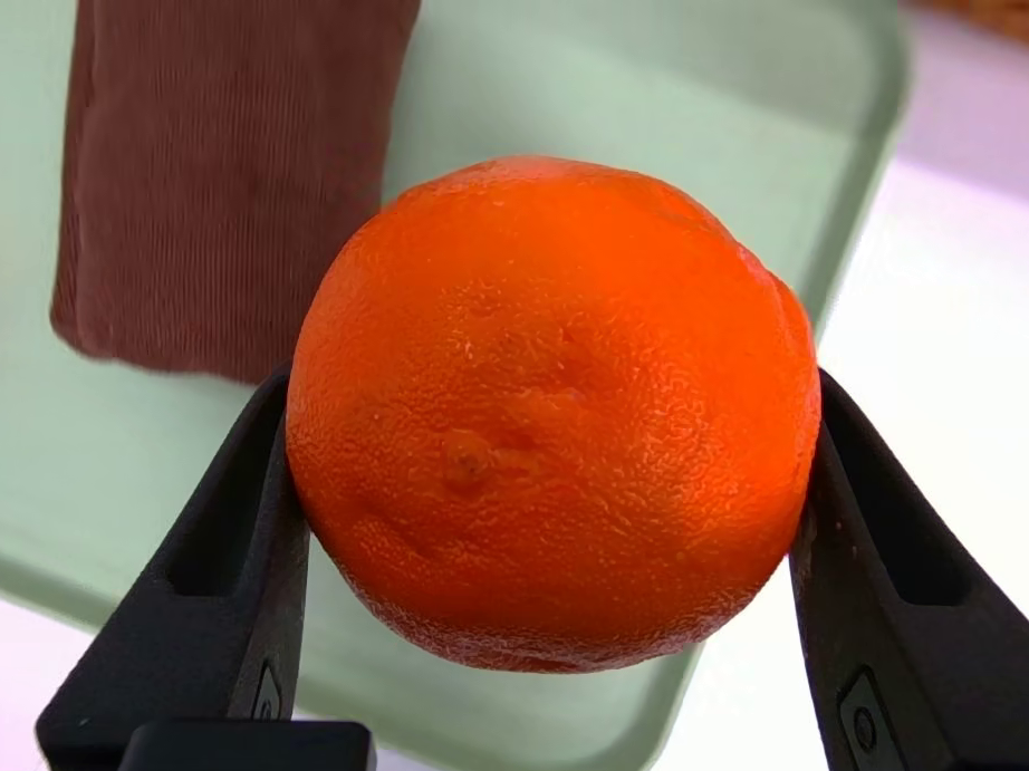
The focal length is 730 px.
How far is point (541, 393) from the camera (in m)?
0.077
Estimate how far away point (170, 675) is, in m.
0.068
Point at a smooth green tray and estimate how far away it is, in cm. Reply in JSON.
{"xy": [5, 459], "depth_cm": 24.1}
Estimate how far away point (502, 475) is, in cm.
7.7
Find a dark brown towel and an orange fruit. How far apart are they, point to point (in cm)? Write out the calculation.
Dark brown towel: at (228, 90), depth ≈ 17.5 cm
Orange fruit: at (555, 403), depth ≈ 7.6 cm
Difference across the image ≈ 10.3 cm
Depth difference = 17.5 - 7.6 = 9.9 cm
Total distance = √(difference across the image² + depth difference²) = √(10.3² + 9.9²) = 14.3 cm
